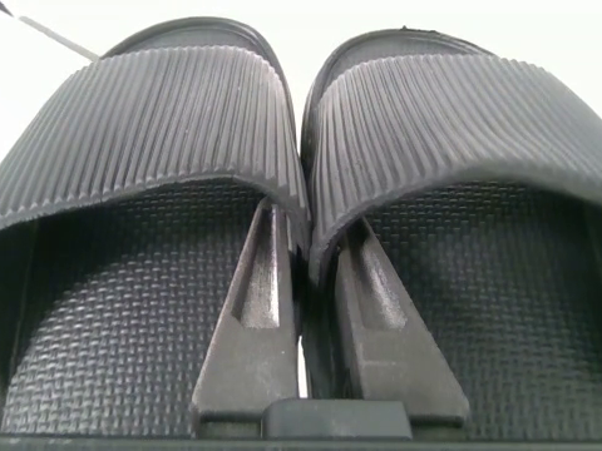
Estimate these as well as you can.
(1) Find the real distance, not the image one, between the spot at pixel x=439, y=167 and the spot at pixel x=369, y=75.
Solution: about 0.041 meters
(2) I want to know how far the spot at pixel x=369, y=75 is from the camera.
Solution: about 0.103 meters
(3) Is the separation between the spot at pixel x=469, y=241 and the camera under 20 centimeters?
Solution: yes
